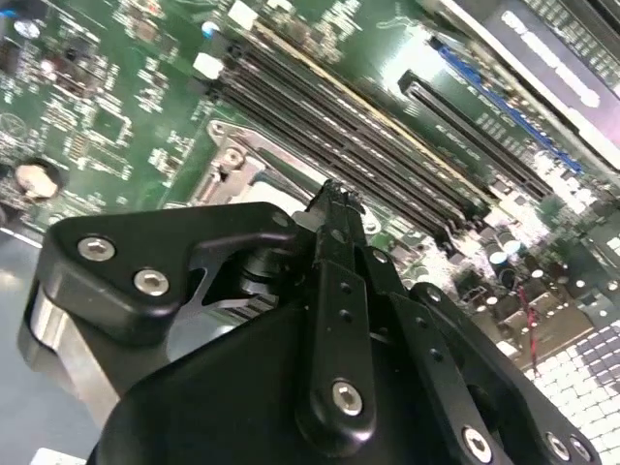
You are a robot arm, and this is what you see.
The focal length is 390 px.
I need the actual distance from the point at (458, 374) to the point at (375, 312), not the on-screen one.

28 millimeters

Please tell me the depth of the point at (375, 312) as seen from the camera.

103 millimeters

What's the camera's distance to the point at (232, 187)?

193 millimeters

The point at (500, 41) closer than 40 millimeters to the lens? (yes/no)

no

Estimate how far the point at (500, 41) lies from the point at (511, 241) in the physical scene.

134 millimeters

From where the camera is, is the point at (55, 160) the more distant one compared to the point at (458, 374)? (yes/no)

yes

What's the distance to the point at (511, 241) from the camera position?

202 millimeters

How far does the point at (473, 377) sit from the point at (232, 187)?

138 millimeters

